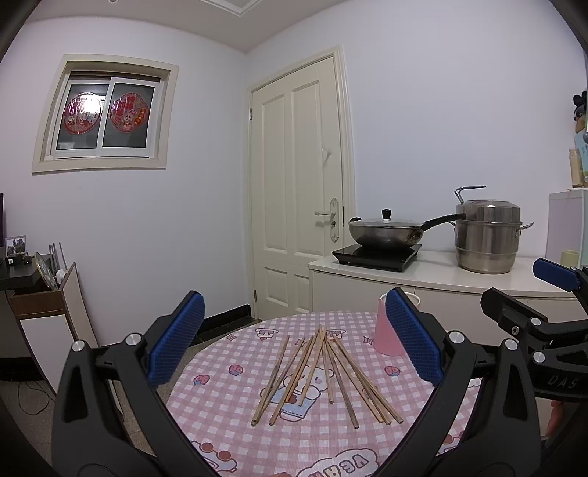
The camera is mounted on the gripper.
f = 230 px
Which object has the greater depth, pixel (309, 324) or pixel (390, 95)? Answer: Between pixel (390, 95) and pixel (309, 324), the one that lies farther from the camera is pixel (390, 95).
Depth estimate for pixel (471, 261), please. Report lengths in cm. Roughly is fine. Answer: The distance between the lens and pixel (471, 261) is 59 centimetres.
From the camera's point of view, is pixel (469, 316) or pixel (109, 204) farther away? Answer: In terms of distance to the camera, between pixel (109, 204) and pixel (469, 316) the larger belongs to pixel (109, 204).
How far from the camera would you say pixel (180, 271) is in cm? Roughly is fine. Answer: By my estimate, pixel (180, 271) is 147 centimetres from the camera.
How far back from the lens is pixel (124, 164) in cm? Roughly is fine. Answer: The depth of pixel (124, 164) is 114 centimetres.
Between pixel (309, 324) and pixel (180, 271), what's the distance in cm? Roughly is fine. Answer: A straight line from pixel (309, 324) to pixel (180, 271) would be 129 centimetres long.
